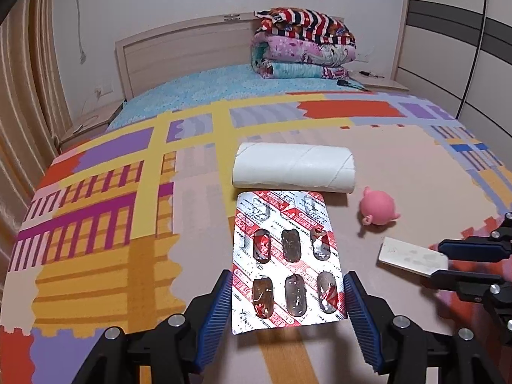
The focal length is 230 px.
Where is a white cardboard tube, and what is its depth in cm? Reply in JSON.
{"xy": [294, 166], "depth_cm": 17.5}
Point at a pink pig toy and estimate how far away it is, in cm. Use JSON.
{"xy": [377, 212], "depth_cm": 16.9}
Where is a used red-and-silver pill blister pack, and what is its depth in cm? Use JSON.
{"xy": [285, 259], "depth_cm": 12.2}
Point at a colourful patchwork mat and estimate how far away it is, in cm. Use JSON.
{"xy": [94, 225], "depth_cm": 16.6}
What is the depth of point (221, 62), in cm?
142.7
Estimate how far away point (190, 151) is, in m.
0.235
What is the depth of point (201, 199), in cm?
19.1
